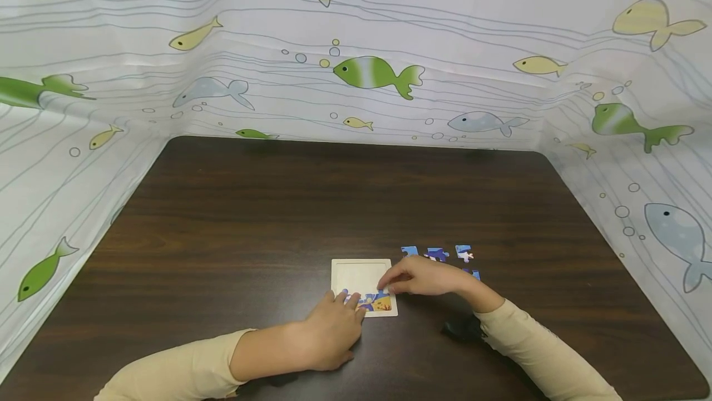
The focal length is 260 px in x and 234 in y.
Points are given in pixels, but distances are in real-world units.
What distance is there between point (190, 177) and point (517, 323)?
0.671 metres

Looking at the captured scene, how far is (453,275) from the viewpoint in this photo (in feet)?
1.211

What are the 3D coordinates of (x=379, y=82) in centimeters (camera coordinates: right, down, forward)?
(3.7, -26.4, 52.0)

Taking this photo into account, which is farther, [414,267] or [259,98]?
[259,98]

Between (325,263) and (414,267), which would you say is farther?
(325,263)

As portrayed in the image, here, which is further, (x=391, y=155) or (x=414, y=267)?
(x=391, y=155)

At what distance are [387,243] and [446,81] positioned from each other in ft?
1.195

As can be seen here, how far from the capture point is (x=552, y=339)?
0.337 m

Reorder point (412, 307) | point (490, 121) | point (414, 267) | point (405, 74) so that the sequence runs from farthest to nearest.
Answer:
point (490, 121), point (405, 74), point (412, 307), point (414, 267)

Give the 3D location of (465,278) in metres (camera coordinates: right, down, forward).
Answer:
(0.149, 0.123, 0.366)

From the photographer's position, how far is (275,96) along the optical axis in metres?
0.538

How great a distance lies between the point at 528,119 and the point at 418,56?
297 millimetres

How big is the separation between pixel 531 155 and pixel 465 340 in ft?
1.954

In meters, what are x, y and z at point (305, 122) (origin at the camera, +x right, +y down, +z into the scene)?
(-0.128, -0.199, 0.598)

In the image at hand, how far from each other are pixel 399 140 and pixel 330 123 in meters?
0.176

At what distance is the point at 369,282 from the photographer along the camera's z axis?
1.471ft

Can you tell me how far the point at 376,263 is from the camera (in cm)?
46.6

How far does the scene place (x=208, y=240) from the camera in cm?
47.4

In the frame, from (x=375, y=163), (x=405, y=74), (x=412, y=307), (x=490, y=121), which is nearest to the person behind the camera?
(x=412, y=307)

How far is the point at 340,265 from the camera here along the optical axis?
46.1 cm

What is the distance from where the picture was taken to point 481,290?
35.7 cm

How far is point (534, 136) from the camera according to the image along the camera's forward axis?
2.204 feet

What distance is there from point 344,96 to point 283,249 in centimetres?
36.3
